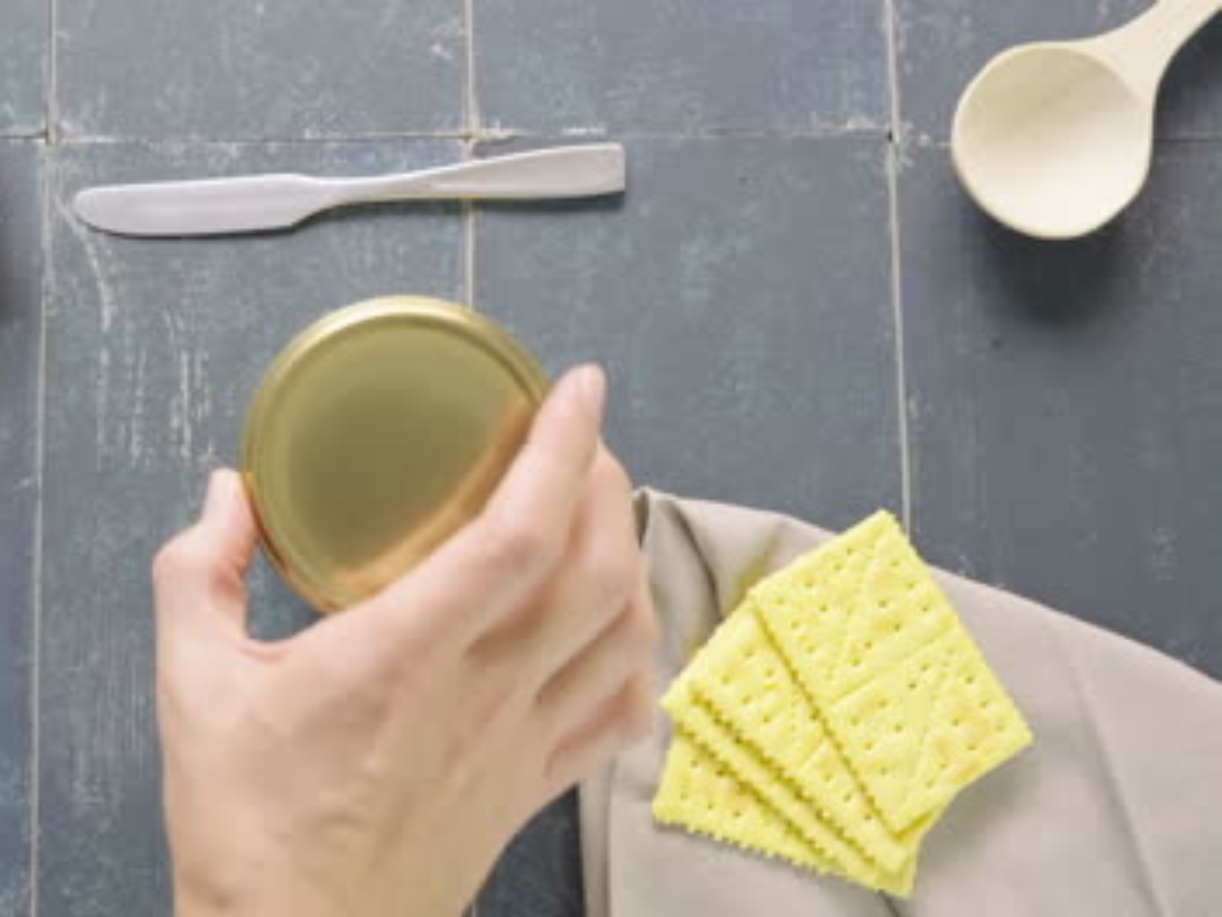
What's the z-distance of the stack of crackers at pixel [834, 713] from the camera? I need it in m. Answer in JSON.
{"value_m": 0.833}
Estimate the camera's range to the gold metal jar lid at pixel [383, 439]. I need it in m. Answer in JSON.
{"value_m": 0.709}
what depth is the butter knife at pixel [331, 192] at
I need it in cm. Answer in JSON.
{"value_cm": 88.1}
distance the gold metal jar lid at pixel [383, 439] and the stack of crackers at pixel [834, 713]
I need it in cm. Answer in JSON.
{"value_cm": 21.7}
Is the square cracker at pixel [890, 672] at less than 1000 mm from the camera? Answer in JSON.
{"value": true}
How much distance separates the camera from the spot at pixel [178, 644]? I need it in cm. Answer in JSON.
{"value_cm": 71.6}
